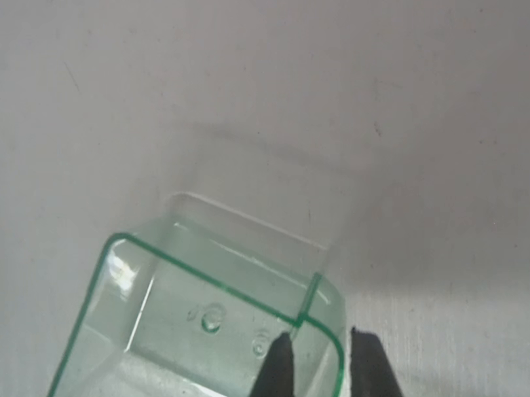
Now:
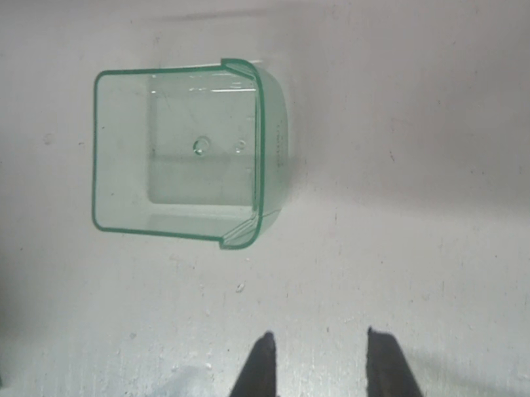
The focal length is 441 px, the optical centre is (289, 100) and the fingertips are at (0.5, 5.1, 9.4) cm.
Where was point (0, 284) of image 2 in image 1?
out of view
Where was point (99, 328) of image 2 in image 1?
[15, 380]
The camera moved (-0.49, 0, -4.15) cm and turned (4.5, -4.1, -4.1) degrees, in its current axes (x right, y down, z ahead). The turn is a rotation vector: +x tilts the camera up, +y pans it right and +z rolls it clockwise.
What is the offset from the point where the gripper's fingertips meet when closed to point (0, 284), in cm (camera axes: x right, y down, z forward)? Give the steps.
Match in image 1: out of view, so can't triangulate
Estimated depth ≈ 18.6 cm
Right of the camera ≈ -12.3 cm
Down from the camera ≈ 7.3 cm
From the fingertips = (right, down, depth) - fingertips = (-12.3, 7.3, 18.6) - (0.5, 5.1, 9.4) = (-12.8, 2.2, 9.2) cm
Between the fingers? no
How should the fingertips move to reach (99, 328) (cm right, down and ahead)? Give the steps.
Match in image 1: (15, 380)
Lens distortion: small
Corrected for the turn = (15, 380) rotated by (-4.5, 4.1, 4.1) degrees = (24, 398)
Disparity in x = 24 - 99 = -75 px
Pixels from centre = 24 - 289 = -265 px
Depth = (focal length × move right - pixels from centre × move ahead) / disparity = (441 × (-0.49) - (-265) × (-4.15)) / (-75) = (-216.09 - 1099.75) / (-75) = -1315.84 / (-75) = 17.5 cm
Right of the camera ≈ -7.7 cm
Down from the camera ≈ 8.5 cm
From the fingertips = (right, down, depth) - fingertips = (-7.7, 8.5, 17.5) - (0.5, 5.1, 9.4) = (-8.2, 3.4, 8.1) cm
Between the fingers? no
